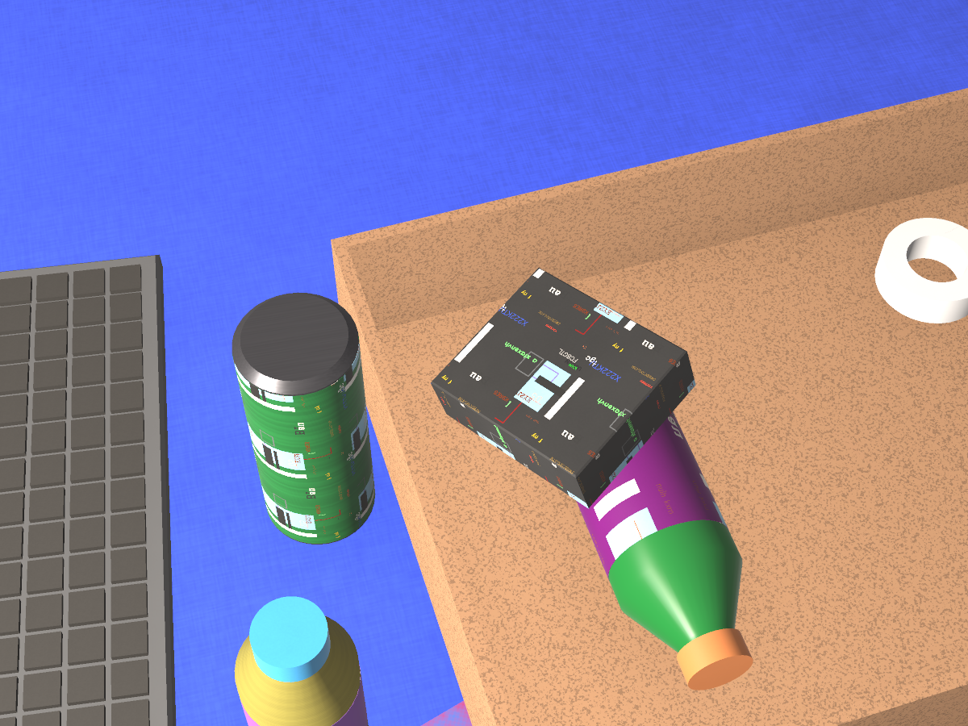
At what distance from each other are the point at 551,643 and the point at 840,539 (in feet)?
0.49

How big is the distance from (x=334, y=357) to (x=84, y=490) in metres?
0.17

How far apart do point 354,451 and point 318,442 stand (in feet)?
0.09

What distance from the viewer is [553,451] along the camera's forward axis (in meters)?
0.65

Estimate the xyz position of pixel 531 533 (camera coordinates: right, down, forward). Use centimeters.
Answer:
(2.3, 8.1, 72.3)

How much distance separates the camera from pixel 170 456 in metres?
0.75

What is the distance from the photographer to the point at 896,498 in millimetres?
735

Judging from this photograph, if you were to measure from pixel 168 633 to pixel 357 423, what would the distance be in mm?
131

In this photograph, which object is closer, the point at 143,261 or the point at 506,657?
the point at 506,657

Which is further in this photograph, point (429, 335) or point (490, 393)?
point (429, 335)

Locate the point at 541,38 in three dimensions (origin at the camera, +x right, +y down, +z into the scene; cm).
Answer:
(3.5, -19.9, 93.1)

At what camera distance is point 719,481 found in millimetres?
740

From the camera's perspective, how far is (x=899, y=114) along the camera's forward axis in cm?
78.6

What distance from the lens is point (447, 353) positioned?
78.4 cm

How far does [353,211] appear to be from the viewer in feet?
2.78

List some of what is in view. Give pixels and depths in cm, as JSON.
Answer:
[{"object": "bottle", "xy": [299, 669], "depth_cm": 57.4}]

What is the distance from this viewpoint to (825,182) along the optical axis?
0.81m

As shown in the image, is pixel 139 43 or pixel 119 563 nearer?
pixel 119 563
